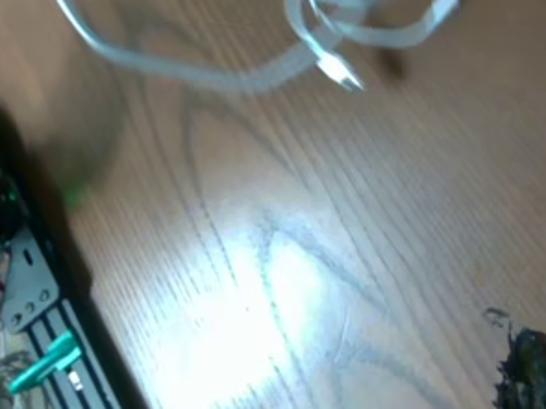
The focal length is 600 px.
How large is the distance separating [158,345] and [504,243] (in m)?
0.251

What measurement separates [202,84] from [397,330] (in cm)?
21.8

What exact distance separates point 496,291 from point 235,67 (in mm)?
225

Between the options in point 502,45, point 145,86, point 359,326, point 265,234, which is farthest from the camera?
point 145,86

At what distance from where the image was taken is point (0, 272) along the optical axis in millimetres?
482

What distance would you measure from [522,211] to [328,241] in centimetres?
11.5

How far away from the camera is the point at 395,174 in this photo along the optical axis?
0.391 meters

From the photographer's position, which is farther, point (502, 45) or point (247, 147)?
point (247, 147)

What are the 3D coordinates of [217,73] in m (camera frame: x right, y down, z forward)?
(-0.042, -0.098, 0.441)

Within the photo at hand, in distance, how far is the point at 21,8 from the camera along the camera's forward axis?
1.710ft

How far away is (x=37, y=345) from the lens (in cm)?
48.2

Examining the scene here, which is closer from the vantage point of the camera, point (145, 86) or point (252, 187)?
point (252, 187)

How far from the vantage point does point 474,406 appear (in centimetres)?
37.2

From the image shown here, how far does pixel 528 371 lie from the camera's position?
0.295ft

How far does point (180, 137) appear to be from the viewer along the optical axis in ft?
1.484

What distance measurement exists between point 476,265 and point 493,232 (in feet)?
0.071

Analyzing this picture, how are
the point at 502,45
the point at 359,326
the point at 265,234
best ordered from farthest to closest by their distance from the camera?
the point at 265,234
the point at 359,326
the point at 502,45

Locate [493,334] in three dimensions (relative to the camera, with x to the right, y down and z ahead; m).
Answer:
(0.124, 0.074, 0.369)

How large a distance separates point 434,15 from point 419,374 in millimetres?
220

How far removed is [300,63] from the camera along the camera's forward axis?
0.416 m

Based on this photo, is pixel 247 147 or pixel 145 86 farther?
pixel 145 86

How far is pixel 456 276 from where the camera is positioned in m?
0.377

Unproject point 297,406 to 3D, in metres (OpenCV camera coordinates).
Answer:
(0.014, 0.134, 0.413)
